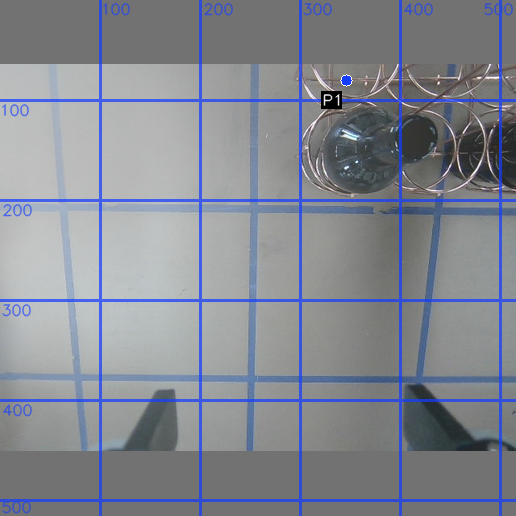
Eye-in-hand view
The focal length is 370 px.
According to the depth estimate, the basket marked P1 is 44.6 cm from the camera.
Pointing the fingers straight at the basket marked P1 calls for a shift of 9.2 cm to the right and 24.3 cm up.
